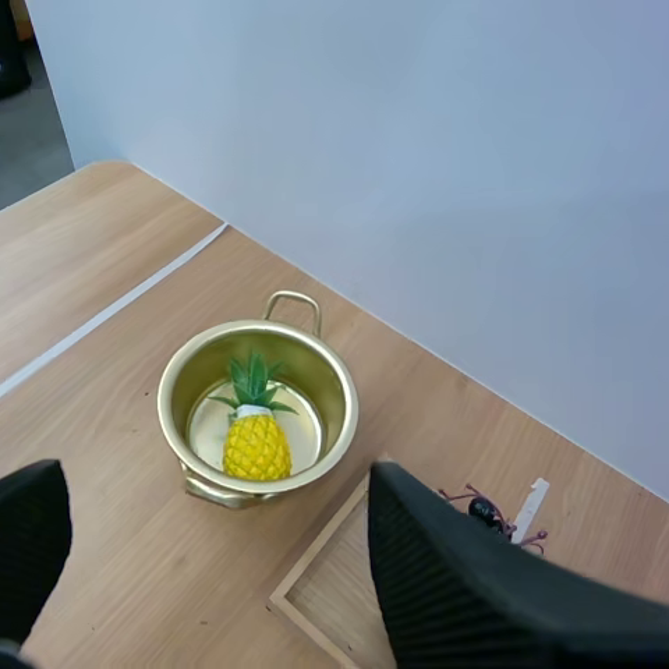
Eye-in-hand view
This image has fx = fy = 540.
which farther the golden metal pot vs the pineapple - the golden metal pot
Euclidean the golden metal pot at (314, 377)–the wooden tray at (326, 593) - 18.4 cm
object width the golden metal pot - 16.3 cm
